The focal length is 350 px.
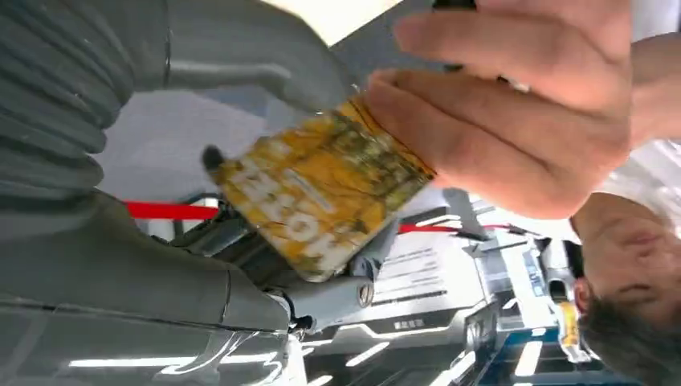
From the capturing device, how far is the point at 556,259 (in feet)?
4.680

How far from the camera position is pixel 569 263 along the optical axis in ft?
4.647

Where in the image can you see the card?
(321,194)

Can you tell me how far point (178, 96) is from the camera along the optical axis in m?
1.794
